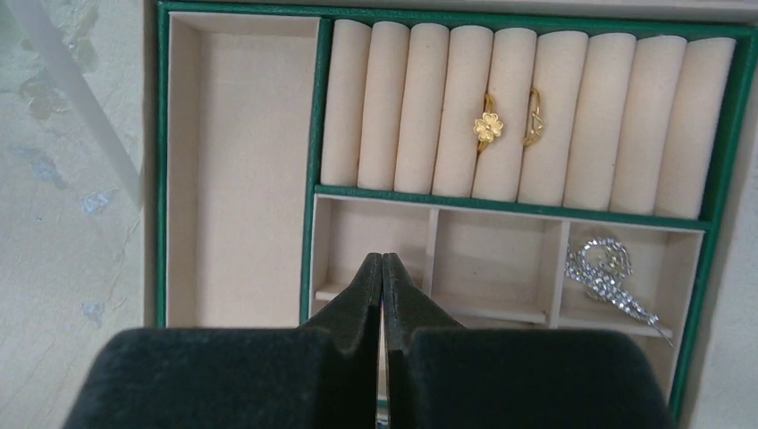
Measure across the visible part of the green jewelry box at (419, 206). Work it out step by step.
Physical size: about 21.6 cm
Edge pixels: (156, 194), (722, 220)
Size in the image = sqrt((722 - 156)^2 + (220 - 194)^2) = 567 px
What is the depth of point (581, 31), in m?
0.135
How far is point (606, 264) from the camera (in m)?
0.152
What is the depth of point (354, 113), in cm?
15.0
